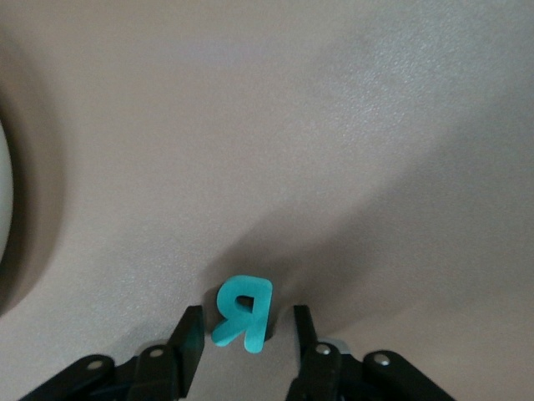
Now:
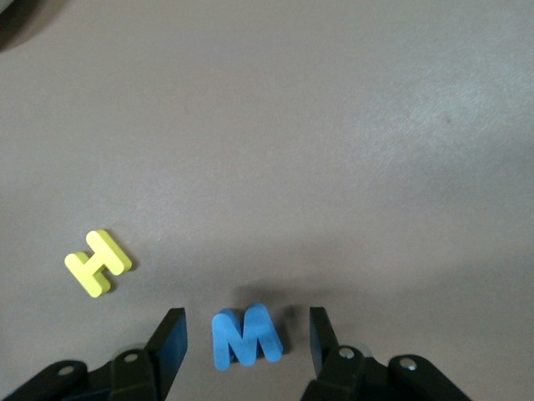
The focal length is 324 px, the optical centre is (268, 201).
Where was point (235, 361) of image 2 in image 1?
out of view
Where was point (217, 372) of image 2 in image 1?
out of view
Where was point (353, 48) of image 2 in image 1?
[415, 183]
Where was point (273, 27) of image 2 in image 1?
[313, 188]
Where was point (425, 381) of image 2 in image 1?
on the gripper
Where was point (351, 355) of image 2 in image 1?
on the gripper
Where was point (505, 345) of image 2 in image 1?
out of view
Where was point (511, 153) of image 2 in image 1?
out of view
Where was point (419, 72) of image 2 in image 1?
[500, 186]
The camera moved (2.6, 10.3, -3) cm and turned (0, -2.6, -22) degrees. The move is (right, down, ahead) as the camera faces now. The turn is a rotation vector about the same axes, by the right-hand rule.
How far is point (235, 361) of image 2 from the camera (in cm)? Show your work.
Match in image 1: out of view, so can't triangulate
Depth by eye ≈ 18.7 cm
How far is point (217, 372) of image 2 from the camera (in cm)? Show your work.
Match in image 1: out of view, so can't triangulate
Depth by eye ≈ 18.9 cm
